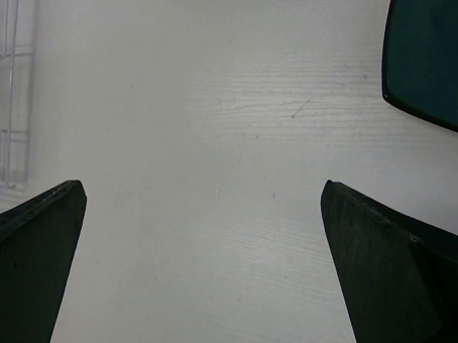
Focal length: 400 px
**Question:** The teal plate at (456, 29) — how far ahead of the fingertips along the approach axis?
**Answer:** Something like 12.8 centimeters.

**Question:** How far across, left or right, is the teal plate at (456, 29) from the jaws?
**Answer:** Close to 15.8 centimeters right.

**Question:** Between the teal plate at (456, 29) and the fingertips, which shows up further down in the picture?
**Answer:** In the picture, the fingertips appear further down.

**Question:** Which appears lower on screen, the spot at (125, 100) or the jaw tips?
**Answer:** The jaw tips are lower in the picture.

